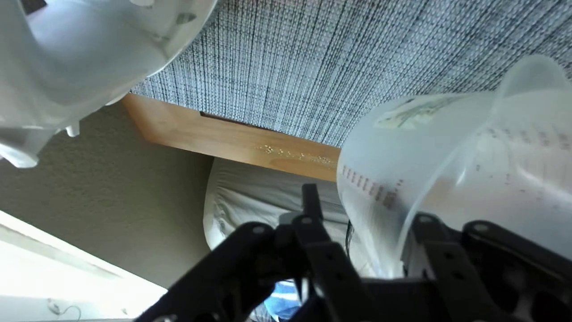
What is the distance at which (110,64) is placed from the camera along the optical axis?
5.33 inches

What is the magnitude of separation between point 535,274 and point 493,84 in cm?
14.7

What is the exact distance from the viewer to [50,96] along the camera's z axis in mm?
105

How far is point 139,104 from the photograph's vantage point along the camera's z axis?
31.1cm

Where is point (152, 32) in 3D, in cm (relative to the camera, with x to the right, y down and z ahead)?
(-6.4, -6.2, 15.5)

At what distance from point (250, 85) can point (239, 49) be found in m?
0.035

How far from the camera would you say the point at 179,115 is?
0.315 metres

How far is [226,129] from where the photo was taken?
32.0cm

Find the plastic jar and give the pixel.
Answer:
[375, 134]

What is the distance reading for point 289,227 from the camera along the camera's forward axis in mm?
129

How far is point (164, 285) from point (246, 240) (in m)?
0.847

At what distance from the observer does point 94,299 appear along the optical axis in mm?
594

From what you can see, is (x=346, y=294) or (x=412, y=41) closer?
(x=346, y=294)

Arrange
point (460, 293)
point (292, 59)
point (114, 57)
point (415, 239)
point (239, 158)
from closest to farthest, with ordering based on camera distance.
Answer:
1. point (460, 293)
2. point (415, 239)
3. point (114, 57)
4. point (292, 59)
5. point (239, 158)

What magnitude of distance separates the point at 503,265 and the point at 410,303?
45 millimetres

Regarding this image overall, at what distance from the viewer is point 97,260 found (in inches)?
21.39

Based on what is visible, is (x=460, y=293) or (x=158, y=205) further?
(x=158, y=205)

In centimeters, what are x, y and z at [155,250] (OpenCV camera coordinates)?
(-28.5, 18.7, 70.6)
